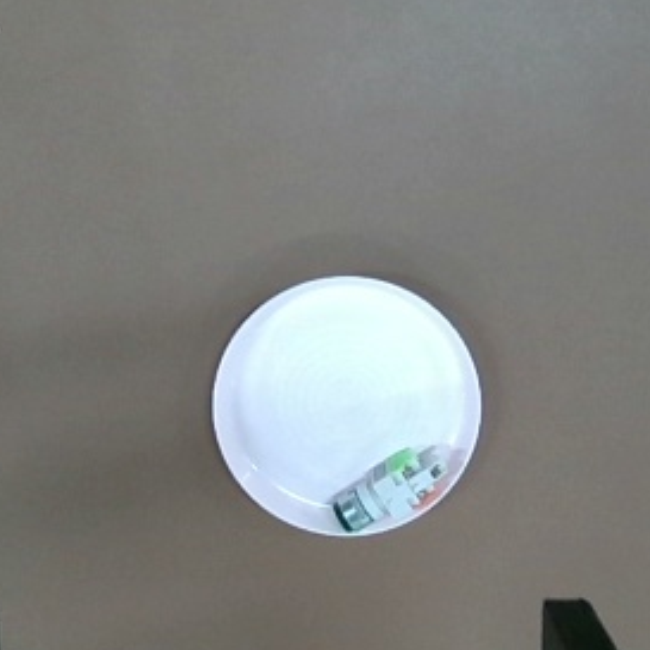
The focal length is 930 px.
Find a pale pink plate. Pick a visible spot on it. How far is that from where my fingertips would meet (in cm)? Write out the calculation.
Where the fingertips would meet: pixel (271, 620), depth ≈ 16.4 cm
Pale pink plate: pixel (315, 379), depth ≈ 64.3 cm
Ahead = object depth - fingertip depth = 64.3 - 16.4 = 47.9 cm
Right of the fingertips ≈ -0.1 cm
Down from the fingertips ≈ 0.6 cm
Straight-line distance = sqrt(ahead^2 + right^2 + down^2) = sqrt(47.9^2 + (-0.1)^2 + 0.6^2) = 47.9 cm
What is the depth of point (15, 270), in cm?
63.9
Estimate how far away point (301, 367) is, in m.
0.641
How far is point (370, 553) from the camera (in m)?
0.667
